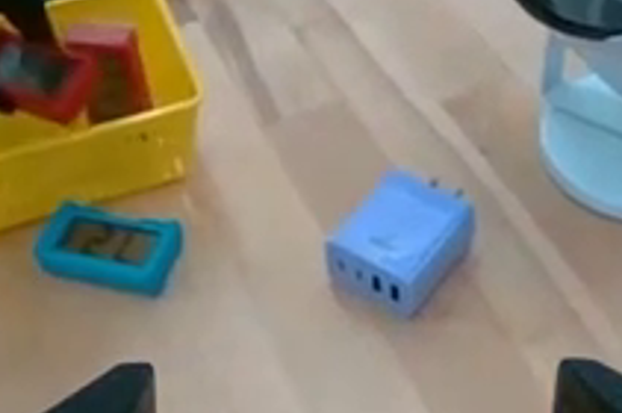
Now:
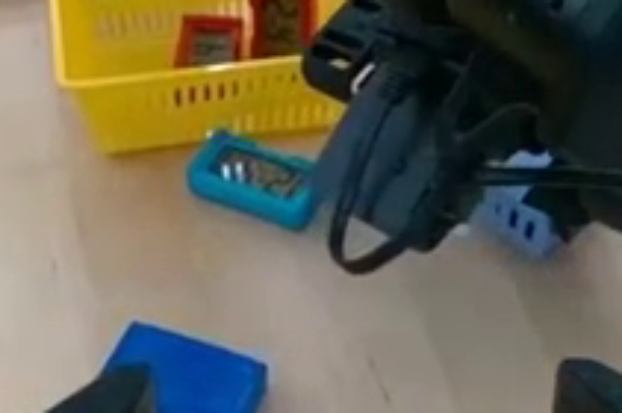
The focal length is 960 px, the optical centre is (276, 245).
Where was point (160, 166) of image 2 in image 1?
[8, 250]
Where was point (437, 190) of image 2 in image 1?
moved
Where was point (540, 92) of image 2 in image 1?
moved
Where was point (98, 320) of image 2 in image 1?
out of view
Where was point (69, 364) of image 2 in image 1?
out of view
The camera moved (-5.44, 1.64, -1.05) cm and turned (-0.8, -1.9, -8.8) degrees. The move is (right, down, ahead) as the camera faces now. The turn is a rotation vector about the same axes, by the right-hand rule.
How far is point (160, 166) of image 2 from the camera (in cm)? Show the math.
Match in image 1: (8, 250)
Lens distortion: small
With the camera's turn undone = (8, 250) rotated by (0.8, 1.9, 8.8) degrees = (45, 198)
Parallax in x = 45 - 160 = -115 px
Pixels from centre = 45 - 276 = -231 px
Depth = (focal length × move right - pixels from centre × move ahead) / parallax = (960 × (-5.44) - (-231) × (-1.05)) / (-115) = (-5222.4 - 242.55) / (-115) = -5464.95 / (-115) = 47.5 cm
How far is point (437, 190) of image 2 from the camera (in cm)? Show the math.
Match in image 1: it moved, so can't triangulate
Depth ≈ 34.4 cm
